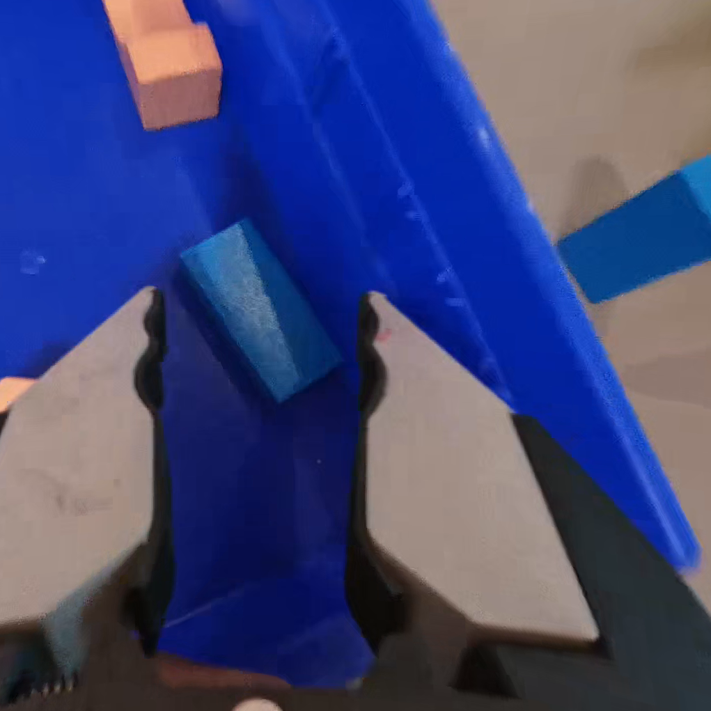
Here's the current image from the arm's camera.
[INFO] sensor-to-blue bin at pixel (353, 55) distance: 14.3 cm
[INFO] deeper object, the blue rectangular block at pixel (258, 308) vs the grey table at pixel (680, 402): The grey table
[INFO] Euclidean the grey table at pixel (680, 402)–the blue bin at pixel (353, 55): 18.8 cm
[INFO] the blue pillar block at pixel (660, 228) to the blue rectangular block at pixel (258, 308) dist: 13.5 cm
